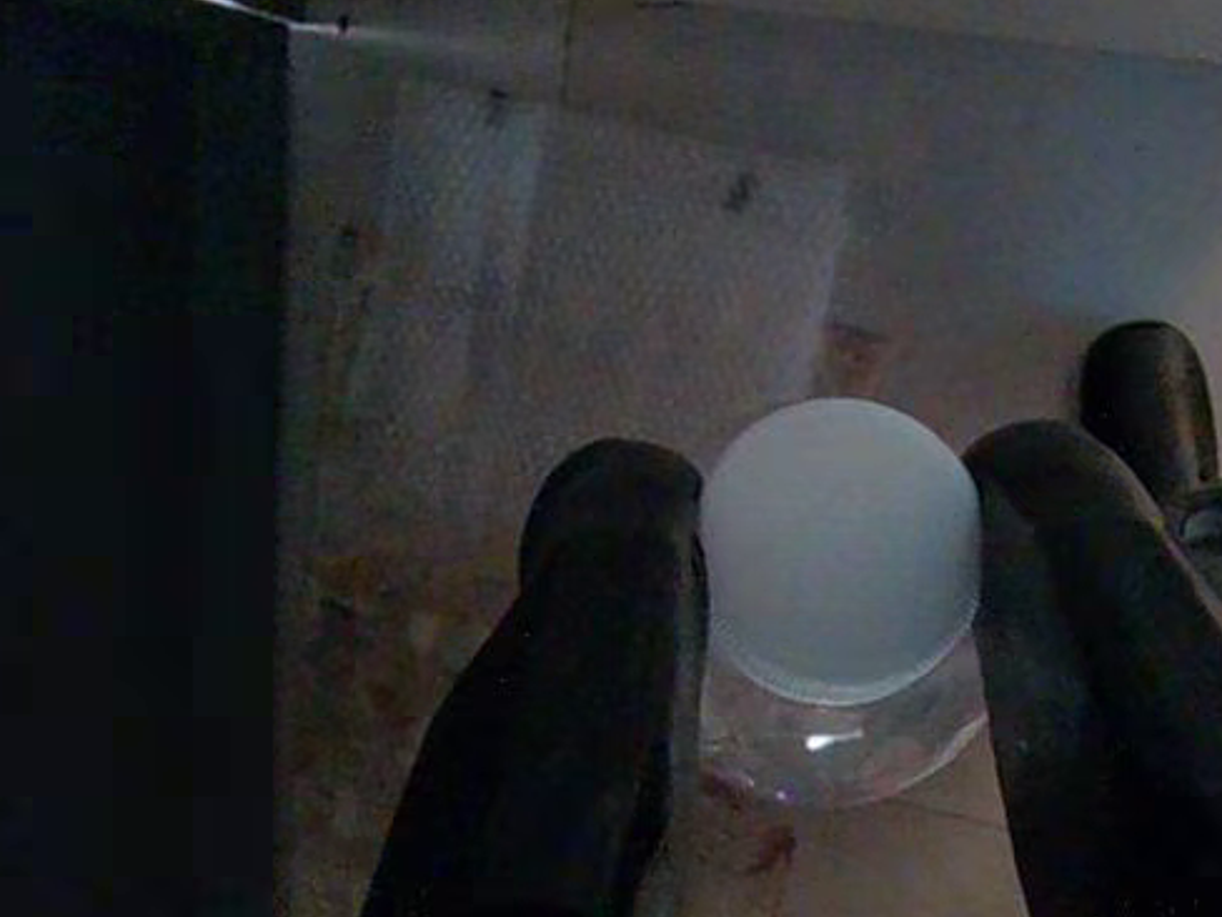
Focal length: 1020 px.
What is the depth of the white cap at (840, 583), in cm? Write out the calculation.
Actual size ≈ 2.9 cm
Endpoints: (840, 399), (840, 702)
Apparent size = 702 - 399 = 303 px
Depth = focal length · actual size / apparent size = 1020 · 2.9 / 303 = 9.8 cm
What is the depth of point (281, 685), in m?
0.803
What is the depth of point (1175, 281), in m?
0.596
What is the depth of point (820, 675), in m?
0.094
